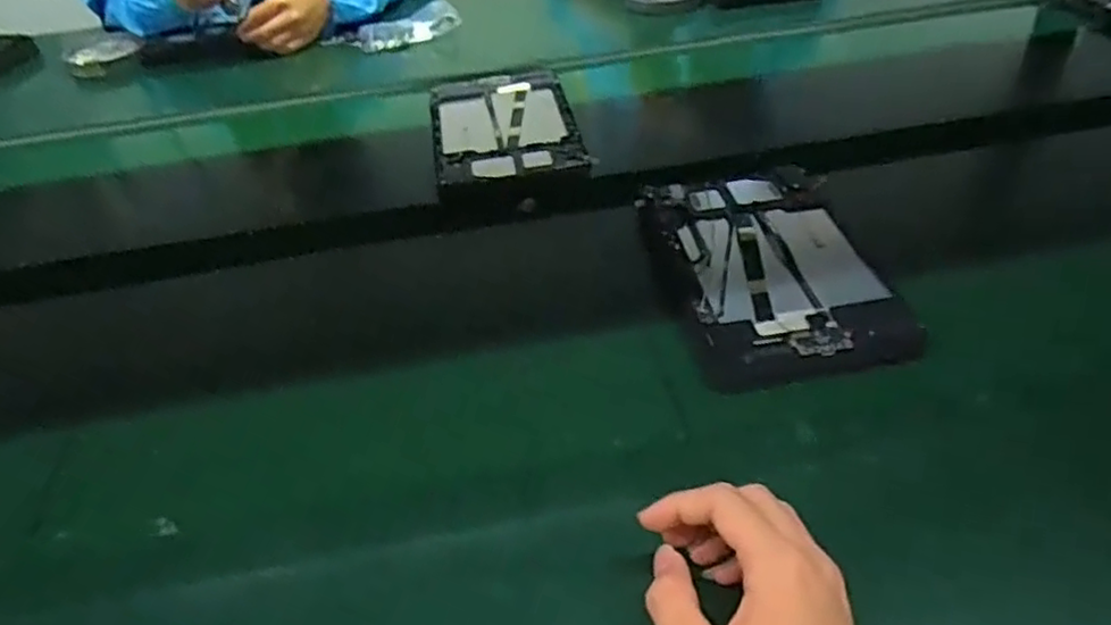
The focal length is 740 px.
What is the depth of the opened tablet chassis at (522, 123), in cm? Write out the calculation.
Opposite edges: (432, 140), (576, 122)
True size ≈ 15.9 cm
Size in the image = √((576 − 432)² + (140 − 122)²) = 145 px
Distance from the camera = focal length × true size / size in the image = 740 × 15.9 / 145 = 81.1 cm
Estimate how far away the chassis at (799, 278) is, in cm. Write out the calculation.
Opposite edges: (690, 351), (914, 312)
True size ≈ 18.2 cm
Size in the image = √((914 − 690)² + (351 − 312)²) = 227 px
Distance from the camera = focal length × true size / size in the image = 740 × 18.2 / 227 = 59.3 cm
